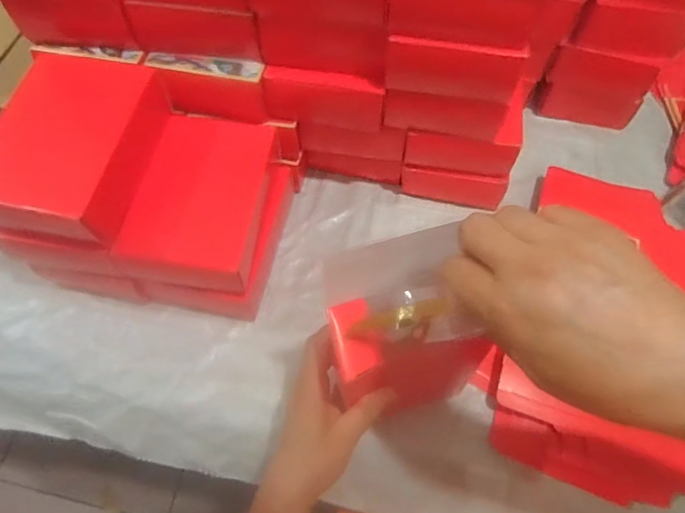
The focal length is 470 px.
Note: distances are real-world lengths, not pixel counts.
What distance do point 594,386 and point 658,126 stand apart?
0.598 m

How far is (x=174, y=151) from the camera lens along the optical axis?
0.465m

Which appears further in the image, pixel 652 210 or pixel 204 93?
pixel 652 210

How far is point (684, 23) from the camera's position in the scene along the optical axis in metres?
0.523

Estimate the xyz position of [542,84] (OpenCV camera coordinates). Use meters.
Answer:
(0.268, -0.231, 0.634)

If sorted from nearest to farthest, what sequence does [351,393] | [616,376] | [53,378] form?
1. [616,376]
2. [351,393]
3. [53,378]

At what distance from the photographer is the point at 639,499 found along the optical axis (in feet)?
1.408

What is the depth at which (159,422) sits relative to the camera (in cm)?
48.9

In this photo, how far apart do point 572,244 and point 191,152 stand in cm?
36.7

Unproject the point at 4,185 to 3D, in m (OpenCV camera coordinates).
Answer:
(-0.304, -0.064, 0.425)

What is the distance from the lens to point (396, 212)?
59.6 centimetres

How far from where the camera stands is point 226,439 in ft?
1.567

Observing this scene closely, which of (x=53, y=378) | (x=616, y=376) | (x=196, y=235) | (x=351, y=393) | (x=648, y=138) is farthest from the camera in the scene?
(x=648, y=138)

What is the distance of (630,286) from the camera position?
0.710ft

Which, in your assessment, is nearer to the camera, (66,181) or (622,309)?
(622,309)

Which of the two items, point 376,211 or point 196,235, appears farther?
point 376,211

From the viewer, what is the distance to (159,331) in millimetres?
512

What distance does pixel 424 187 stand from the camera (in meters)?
0.571

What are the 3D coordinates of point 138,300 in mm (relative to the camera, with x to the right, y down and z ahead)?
(-225, 48, 519)

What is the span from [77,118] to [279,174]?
226 mm

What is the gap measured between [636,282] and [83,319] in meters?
0.515

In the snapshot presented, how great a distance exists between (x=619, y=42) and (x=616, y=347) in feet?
1.705

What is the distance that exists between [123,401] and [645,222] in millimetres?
618
